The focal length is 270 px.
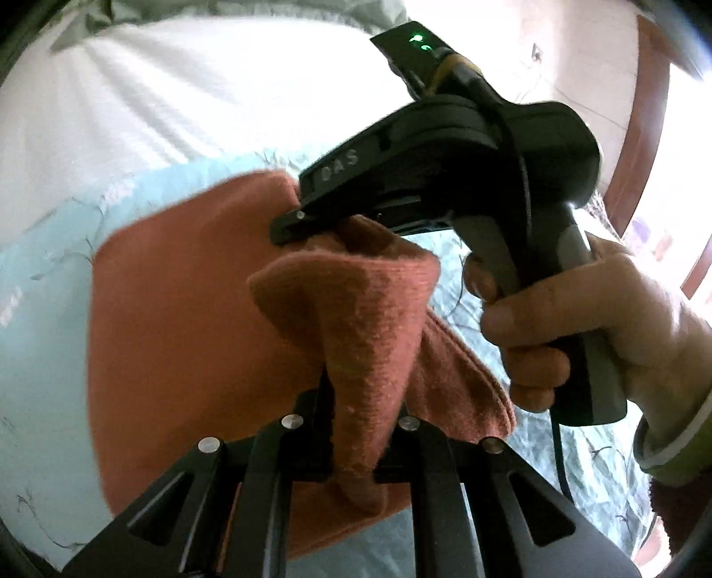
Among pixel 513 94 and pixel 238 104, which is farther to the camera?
pixel 513 94

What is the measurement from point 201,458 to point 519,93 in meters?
1.461

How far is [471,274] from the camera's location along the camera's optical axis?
10.2cm

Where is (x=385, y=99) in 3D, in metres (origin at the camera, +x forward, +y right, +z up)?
(0.440, 0.069, 0.400)

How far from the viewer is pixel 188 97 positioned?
0.909ft

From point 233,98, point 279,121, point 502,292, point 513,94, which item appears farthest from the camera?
point 513,94

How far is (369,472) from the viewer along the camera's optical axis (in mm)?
68

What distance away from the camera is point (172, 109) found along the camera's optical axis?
276 millimetres

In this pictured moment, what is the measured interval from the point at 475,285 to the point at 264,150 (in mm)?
416

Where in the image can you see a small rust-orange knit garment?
(178, 311)

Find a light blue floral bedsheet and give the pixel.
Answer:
(49, 249)

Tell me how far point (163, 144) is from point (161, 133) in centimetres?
1.9

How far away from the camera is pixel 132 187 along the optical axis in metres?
0.294

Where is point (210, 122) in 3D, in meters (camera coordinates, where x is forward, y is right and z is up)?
(0.325, -0.220, 0.281)

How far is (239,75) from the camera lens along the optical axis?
298 mm

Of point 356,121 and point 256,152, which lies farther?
point 356,121

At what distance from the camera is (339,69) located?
1.186ft

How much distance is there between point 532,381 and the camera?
86 millimetres

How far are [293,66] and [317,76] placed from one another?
0.046 meters
